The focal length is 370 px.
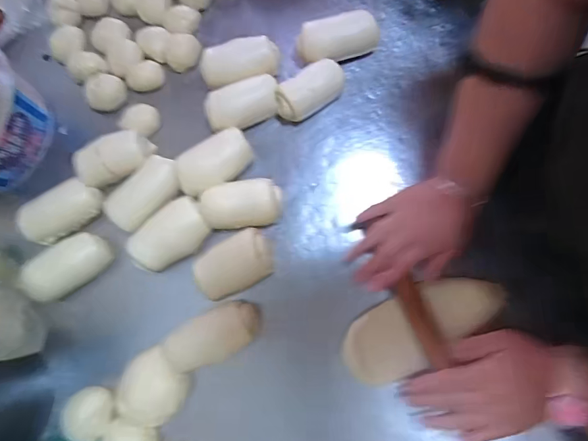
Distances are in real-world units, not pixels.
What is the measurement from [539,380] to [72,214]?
542 mm

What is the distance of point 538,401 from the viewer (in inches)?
13.51

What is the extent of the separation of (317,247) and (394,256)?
9.9cm

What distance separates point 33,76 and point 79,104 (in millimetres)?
66

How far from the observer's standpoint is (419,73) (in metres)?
0.478

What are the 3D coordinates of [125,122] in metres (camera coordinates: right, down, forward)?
(-0.221, -0.130, 0.484)

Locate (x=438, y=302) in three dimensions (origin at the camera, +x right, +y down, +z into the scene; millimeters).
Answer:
(164, 92, 414)

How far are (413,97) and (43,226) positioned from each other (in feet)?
1.626

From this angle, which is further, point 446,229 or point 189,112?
point 189,112

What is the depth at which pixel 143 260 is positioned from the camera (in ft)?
1.405

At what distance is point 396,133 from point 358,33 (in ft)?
0.468

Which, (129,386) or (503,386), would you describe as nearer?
(503,386)

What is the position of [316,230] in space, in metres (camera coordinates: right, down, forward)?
(0.028, 0.012, 0.455)

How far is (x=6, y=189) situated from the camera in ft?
1.630

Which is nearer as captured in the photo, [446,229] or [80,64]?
[446,229]

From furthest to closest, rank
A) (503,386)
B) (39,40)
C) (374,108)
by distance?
(39,40) → (374,108) → (503,386)

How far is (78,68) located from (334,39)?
353mm

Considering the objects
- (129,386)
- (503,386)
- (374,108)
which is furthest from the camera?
(374,108)

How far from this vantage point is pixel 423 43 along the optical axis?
0.487m

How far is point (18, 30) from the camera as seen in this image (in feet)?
1.764

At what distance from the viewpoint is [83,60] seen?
513mm

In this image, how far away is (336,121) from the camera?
476 mm

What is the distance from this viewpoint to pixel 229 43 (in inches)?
18.57
